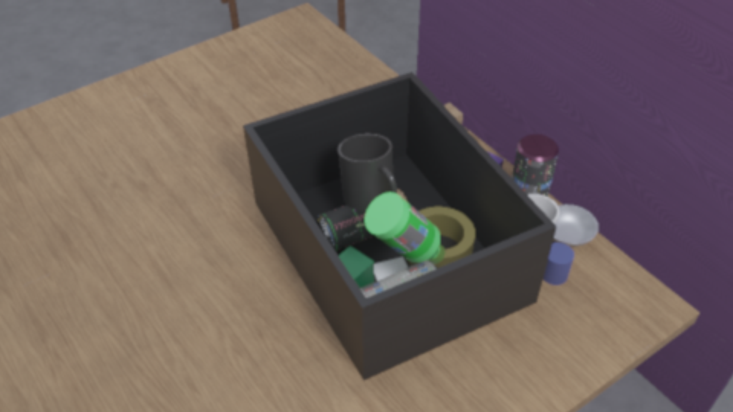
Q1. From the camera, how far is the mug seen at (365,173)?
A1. Depth: 1.17 m.

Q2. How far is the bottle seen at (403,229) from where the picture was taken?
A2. 1.03 m or so.

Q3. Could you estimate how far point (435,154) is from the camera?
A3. Roughly 1.30 m.

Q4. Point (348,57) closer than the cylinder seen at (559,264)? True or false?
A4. False

